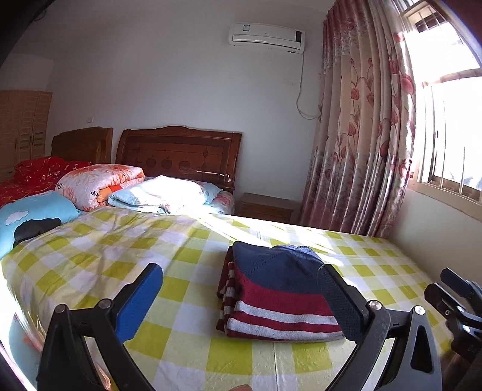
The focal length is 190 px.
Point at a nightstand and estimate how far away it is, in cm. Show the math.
Location: (253, 205)
Endpoints: (238, 203), (292, 212)
Apparent span = sqrt((292 - 238)^2 + (212 - 203)^2) = 55 px
Physical span ≈ 48.2 cm
Depth = focal length * physical span / apparent span = 190 * 48.2 / 55 = 166.5 cm
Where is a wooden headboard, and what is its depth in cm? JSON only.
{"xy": [183, 152], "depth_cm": 178.8}
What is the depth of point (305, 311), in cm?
23.5
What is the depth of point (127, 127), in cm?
182.2
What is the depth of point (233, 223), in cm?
59.4
